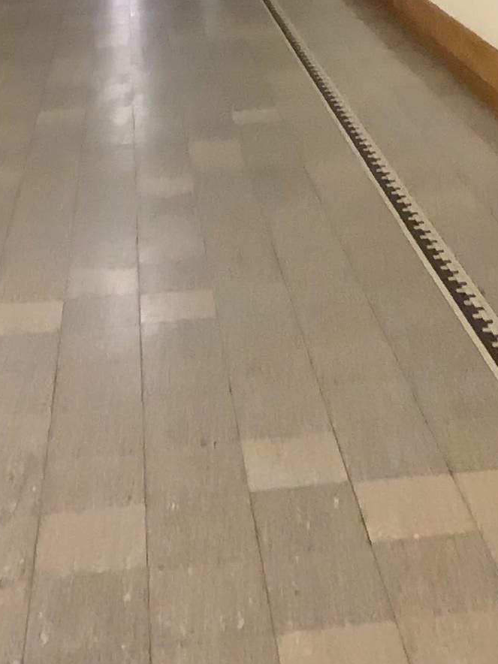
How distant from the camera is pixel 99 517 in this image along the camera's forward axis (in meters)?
2.33

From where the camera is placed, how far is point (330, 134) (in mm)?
4463

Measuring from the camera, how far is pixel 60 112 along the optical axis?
4.88 metres

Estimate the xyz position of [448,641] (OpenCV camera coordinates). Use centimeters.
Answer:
(32, 49, 198)

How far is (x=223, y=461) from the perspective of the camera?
2.50 metres

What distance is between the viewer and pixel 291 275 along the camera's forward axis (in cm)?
336

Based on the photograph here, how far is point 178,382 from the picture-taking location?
282 cm

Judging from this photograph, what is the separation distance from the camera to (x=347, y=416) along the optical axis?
2644 mm

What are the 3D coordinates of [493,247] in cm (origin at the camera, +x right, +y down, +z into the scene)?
(71, -24, 344)

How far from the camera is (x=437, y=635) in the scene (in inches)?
78.3

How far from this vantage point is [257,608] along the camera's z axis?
2074mm

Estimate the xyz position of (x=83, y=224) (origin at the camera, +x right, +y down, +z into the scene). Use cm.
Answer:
(-52, -34, 376)
